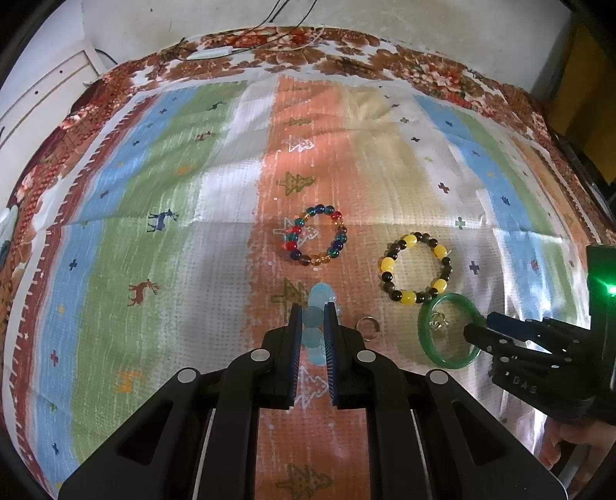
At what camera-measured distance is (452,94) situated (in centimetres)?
49.5

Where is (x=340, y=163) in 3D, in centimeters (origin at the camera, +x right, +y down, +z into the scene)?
(3.5, -11.1, 27.5)

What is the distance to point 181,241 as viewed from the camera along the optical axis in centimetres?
20.1

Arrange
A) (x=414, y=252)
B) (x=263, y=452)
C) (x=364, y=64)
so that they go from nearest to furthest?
(x=263, y=452)
(x=414, y=252)
(x=364, y=64)

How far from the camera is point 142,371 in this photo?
0.136 m

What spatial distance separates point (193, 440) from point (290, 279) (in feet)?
0.507

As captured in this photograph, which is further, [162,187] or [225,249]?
[162,187]

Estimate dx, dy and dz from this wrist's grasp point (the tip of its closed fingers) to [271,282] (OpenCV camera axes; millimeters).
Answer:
(-33, -12, 61)

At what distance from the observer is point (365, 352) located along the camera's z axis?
7.7 cm

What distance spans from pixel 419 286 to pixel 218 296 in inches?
6.96

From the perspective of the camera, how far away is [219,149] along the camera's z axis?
0.274 meters

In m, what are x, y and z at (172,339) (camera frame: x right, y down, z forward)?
(-0.111, 0.068, 0.155)

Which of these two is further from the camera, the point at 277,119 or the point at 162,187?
the point at 277,119

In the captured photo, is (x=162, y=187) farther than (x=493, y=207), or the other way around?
(x=493, y=207)

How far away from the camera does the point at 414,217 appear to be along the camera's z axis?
9.38 inches

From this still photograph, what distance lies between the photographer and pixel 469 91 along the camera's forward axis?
530mm

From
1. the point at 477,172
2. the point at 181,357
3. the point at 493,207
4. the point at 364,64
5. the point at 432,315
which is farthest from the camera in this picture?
the point at 364,64

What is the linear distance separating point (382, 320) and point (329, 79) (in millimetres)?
506

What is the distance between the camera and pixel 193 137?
0.941 ft

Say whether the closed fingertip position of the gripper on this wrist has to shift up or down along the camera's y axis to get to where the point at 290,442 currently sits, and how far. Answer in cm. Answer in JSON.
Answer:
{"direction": "down", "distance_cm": 9.9}

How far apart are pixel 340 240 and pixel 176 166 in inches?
8.92

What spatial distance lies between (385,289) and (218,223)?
0.545ft

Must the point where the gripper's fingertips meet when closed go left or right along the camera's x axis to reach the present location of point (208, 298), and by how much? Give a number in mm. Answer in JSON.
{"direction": "left", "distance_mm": 84}

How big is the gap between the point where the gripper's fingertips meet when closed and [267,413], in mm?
84

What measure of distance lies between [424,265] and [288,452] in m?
0.202

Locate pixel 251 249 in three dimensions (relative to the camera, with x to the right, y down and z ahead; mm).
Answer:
(-53, -4, 206)

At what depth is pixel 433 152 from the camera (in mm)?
308
